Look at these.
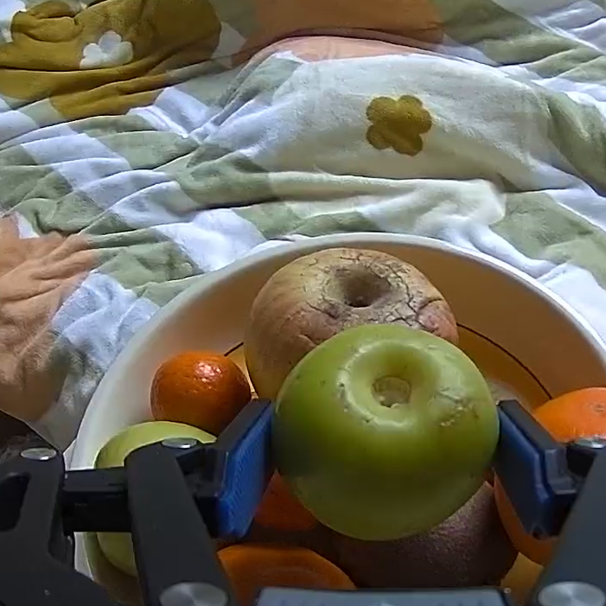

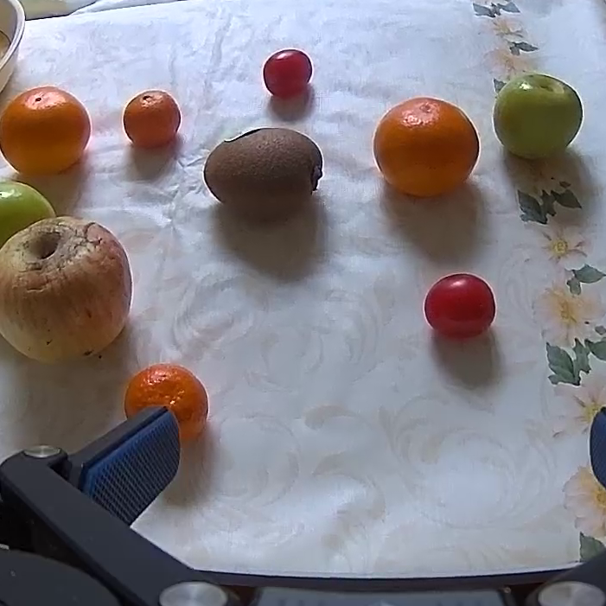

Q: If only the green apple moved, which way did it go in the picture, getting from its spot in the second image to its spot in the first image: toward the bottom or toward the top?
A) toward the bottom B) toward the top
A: A
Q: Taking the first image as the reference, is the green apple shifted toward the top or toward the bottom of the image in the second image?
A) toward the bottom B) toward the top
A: B
